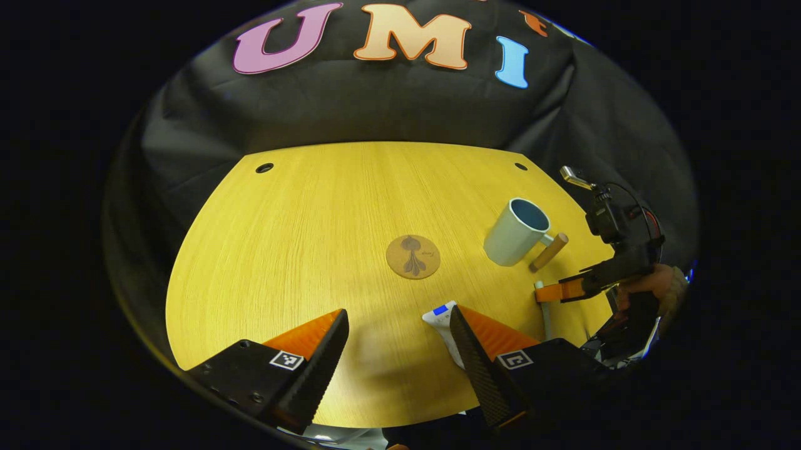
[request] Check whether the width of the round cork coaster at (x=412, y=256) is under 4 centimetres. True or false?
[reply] false
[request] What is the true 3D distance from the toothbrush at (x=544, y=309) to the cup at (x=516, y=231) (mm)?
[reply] 138 millimetres
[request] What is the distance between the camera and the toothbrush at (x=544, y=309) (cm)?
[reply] 20.3 centimetres
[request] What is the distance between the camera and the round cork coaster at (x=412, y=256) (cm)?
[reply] 26.2 centimetres
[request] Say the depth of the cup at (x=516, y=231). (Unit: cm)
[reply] 21.5 centimetres
